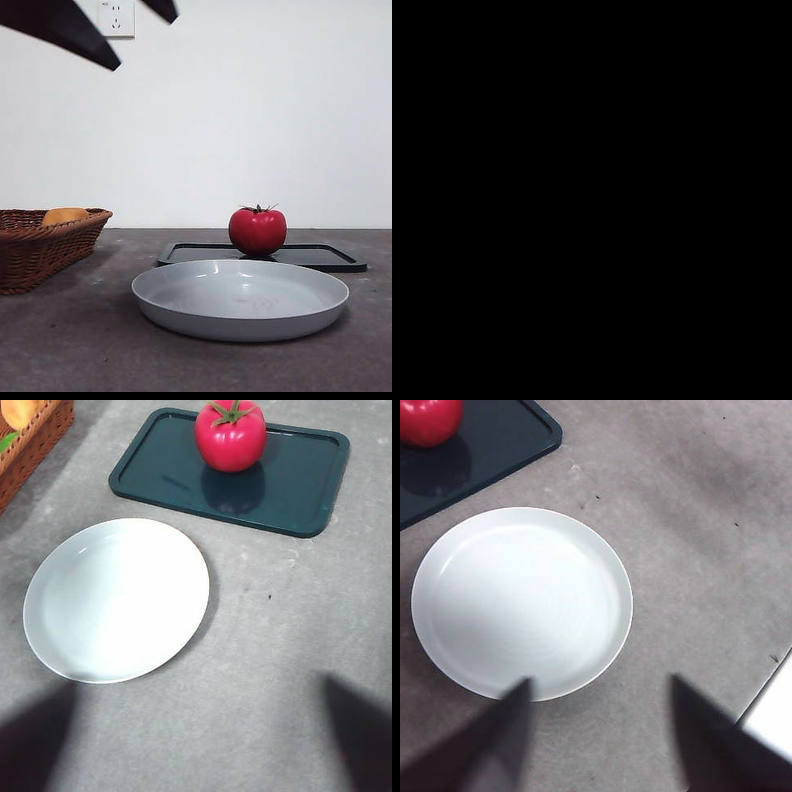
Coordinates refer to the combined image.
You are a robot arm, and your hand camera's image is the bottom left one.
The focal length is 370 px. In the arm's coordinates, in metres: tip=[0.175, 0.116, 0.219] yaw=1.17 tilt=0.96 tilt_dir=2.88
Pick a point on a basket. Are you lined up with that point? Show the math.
Basket: pixel (6, 474)
Where the gripper would land, going straight down: (244, 770)
Error right in the picture ≈ -0.260 m
Error up in the picture ≈ 0.313 m
Picture right, in the arm's axes = (cos(yaw), sin(yaw)) = (cos(1.17), sin(1.17)) = (0.390, 0.921)
Picture up, in the arm's axes = (-sin(yaw), cos(yaw)) = (-0.921, 0.390)
Move = error right × picture right + error up × picture up = -0.260 × (0.390, 0.921) + 0.313 × (-0.921, 0.390) = (-0.390, -0.117) m
Goal = tip + move = (0.175, 0.116) + (-0.390, -0.117) = (-0.215, -0.001) m
Distance to move = √((-0.390)² + (-0.117)²) = 0.407 m
Lined up (within 0.02 m)? 0.407 ≥ 0.02, so no
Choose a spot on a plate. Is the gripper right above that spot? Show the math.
Plate: pixel (116, 600)
Where the gripper would land, going straight down: (244, 770)
Error right in the picture ≈ -0.121 m
Error up in the picture ≈ 0.156 m
Picture right, in the arm's axes = (cos(yaw), sin(yaw)) = (cos(1.17), sin(1.17)) = (0.390, 0.921)
Picture up, in the arm's axes = (-sin(yaw), cos(yaw)) = (-0.921, 0.390)
Move = error right × picture right + error up × picture up = -0.121 × (0.390, 0.921) + 0.156 × (-0.921, 0.390) = (-0.191, -0.051) m
Goal = tip + move = (0.175, 0.116) + (-0.191, -0.051) = (-0.016, 0.065) m
Distance to move = √((-0.191)² + (-0.051)²) = 0.198 m
Lined up (within 0.02 m)? 0.198 ≥ 0.02, so no
